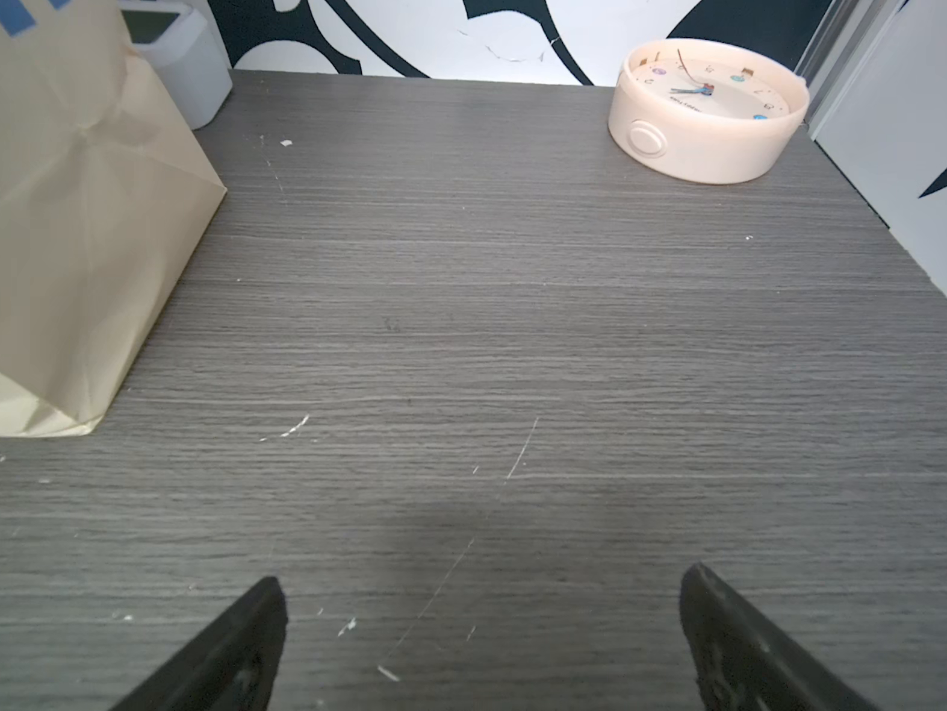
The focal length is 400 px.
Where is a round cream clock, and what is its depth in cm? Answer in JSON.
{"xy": [710, 106], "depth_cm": 27.5}
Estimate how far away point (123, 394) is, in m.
0.170
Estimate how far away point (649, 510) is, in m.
0.149
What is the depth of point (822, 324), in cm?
20.9
